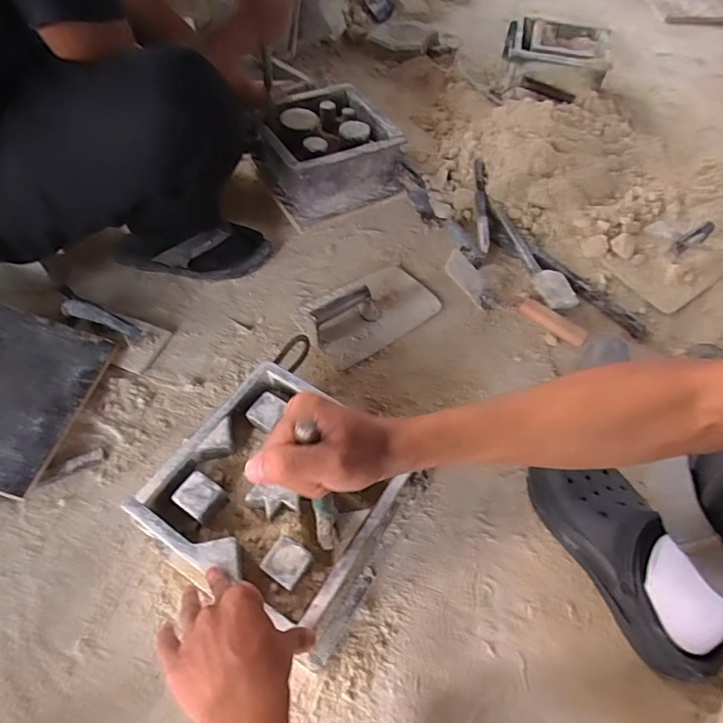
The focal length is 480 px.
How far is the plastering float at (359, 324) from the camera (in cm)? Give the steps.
Edges: (311, 346), (419, 281)
True size ≈ 20.4 cm
Apparent size = √((419 - 311)² + (346 - 281)²) = 126 px
Distance from the camera = focal length · true size / apparent size = 480 · 20.4 / 126 = 77.7 cm
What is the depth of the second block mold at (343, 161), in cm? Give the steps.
Edges: (262, 179), (398, 128)
True size ≈ 28.5 cm
Apparent size = √((398 - 262)² + (179 - 128)²) = 145 px
Distance from the camera = focal length · true size / apparent size = 480 · 28.5 / 145 = 94.3 cm
